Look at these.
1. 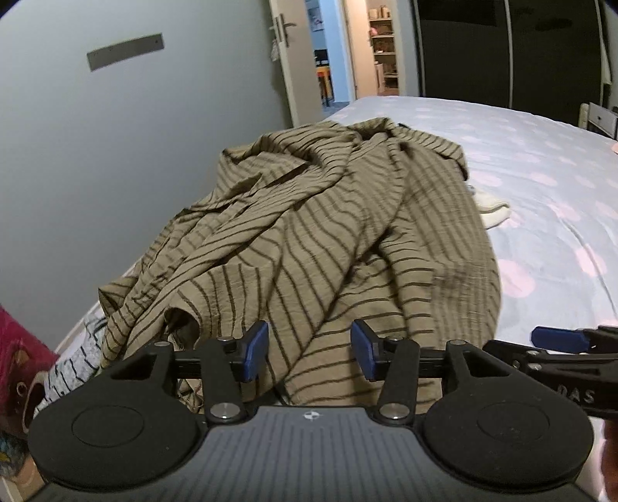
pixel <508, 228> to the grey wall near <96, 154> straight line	52.5 inches.
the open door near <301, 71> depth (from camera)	69.3 inches.
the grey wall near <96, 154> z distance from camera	34.6 inches.
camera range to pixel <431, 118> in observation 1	34.0 inches.
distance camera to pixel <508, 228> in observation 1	14.3 inches.
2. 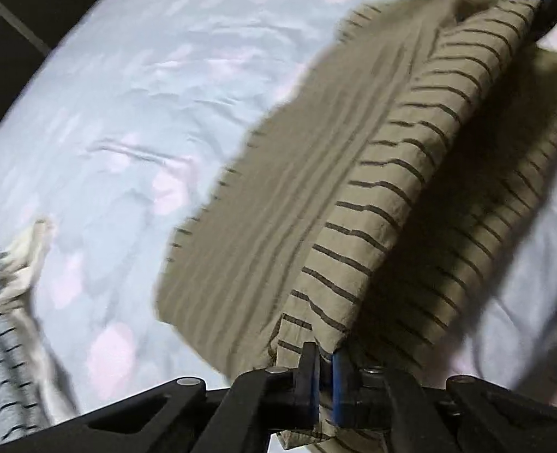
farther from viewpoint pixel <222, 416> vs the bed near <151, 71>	The bed near <151, 71>.
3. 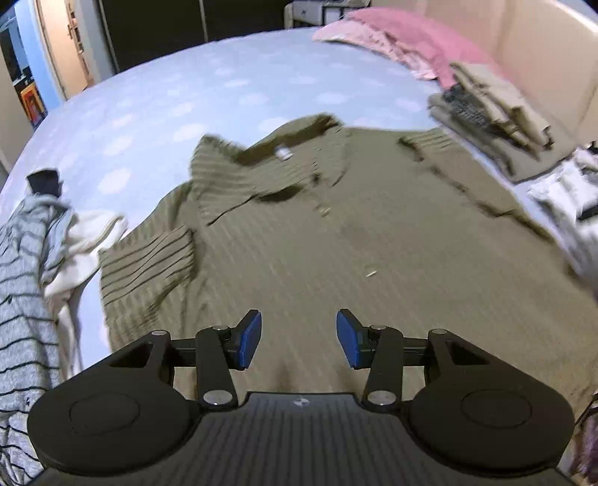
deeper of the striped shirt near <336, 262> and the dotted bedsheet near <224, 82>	The dotted bedsheet.
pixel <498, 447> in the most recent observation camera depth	1.4 inches.
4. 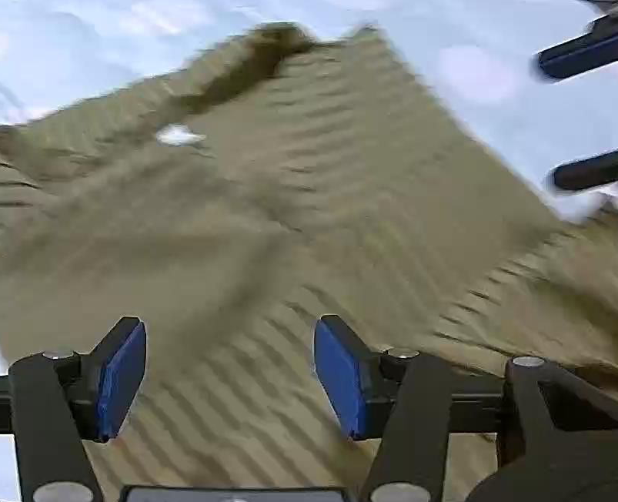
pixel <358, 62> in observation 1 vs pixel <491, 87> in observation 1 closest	Pixel <491, 87> in observation 1.
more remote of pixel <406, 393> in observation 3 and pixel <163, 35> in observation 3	Pixel <163, 35> in observation 3.
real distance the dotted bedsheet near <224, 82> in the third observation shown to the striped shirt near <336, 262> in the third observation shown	24.9 inches.
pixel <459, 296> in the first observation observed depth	8.2 inches.
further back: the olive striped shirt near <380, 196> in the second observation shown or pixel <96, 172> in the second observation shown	Pixel <96, 172> in the second observation shown.
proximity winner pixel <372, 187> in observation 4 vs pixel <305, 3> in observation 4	Pixel <372, 187> in observation 4.
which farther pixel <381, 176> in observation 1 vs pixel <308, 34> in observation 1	Pixel <308, 34> in observation 1.
